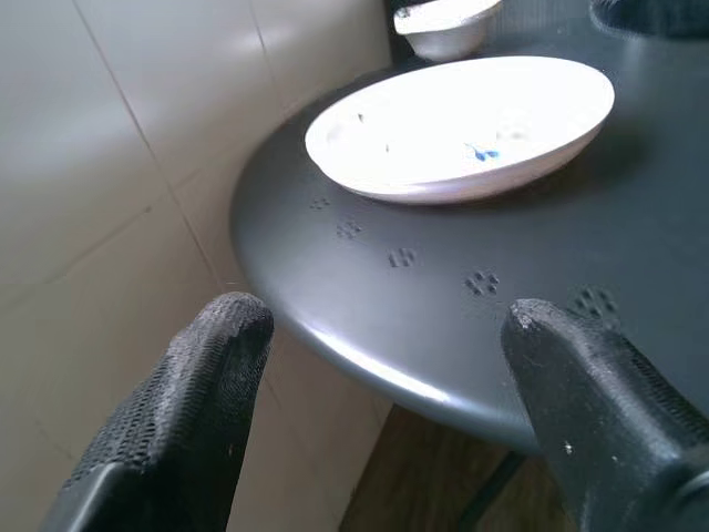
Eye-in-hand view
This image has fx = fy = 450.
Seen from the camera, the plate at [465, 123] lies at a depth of 15.3 in.
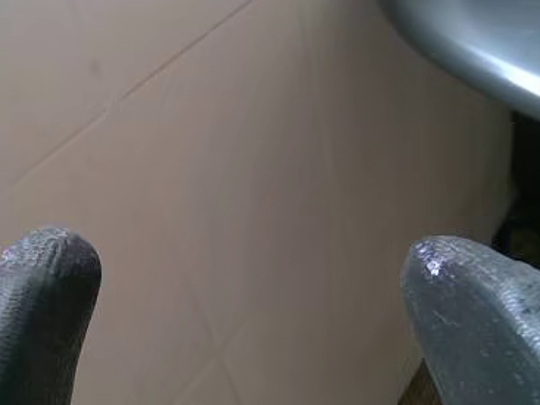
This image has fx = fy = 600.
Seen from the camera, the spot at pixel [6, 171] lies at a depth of 11.8 in.
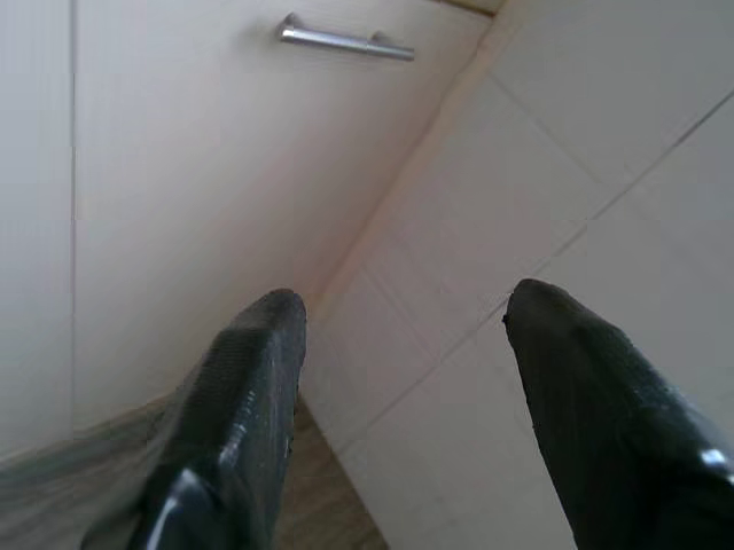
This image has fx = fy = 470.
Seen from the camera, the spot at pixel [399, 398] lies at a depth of 30.7 in.
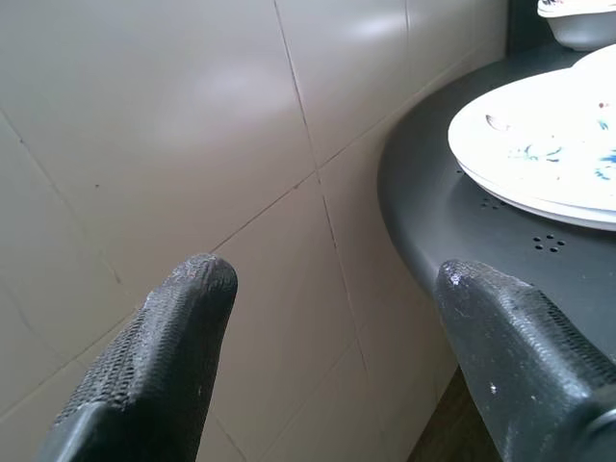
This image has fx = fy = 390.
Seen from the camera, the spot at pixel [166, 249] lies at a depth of 10.6 in.
